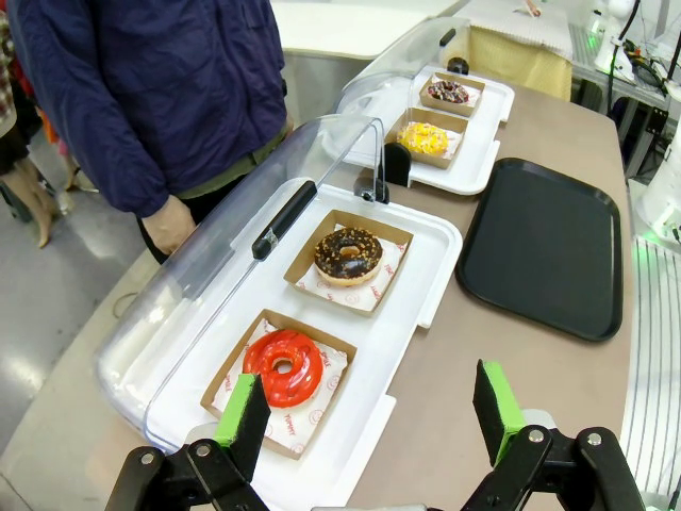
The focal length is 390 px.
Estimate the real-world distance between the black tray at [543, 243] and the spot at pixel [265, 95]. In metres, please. Roughly 0.54 metres
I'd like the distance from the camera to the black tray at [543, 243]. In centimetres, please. Roughly 56 centimetres
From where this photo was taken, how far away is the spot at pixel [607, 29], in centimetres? Roughly 138 centimetres
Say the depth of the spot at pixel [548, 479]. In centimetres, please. Roughly 9 centimetres
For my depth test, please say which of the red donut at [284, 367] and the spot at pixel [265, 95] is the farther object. The spot at pixel [265, 95]
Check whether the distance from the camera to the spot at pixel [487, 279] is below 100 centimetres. Yes
